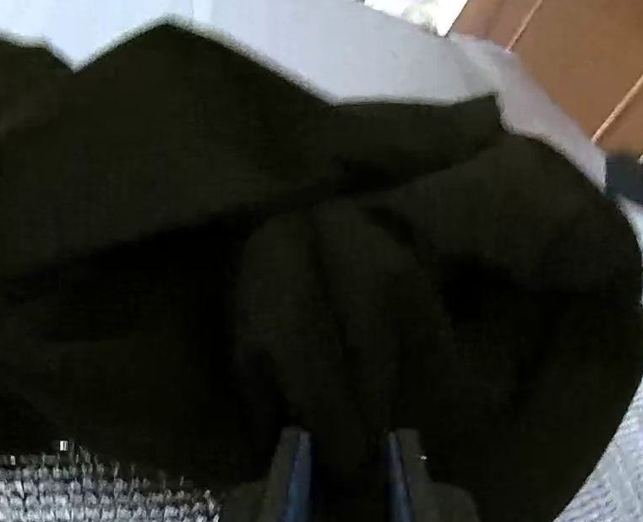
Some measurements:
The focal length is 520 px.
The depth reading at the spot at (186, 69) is eight inches.
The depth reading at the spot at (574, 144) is twenty-one inches.
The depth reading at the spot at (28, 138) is six inches.
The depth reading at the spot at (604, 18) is forty-six inches.
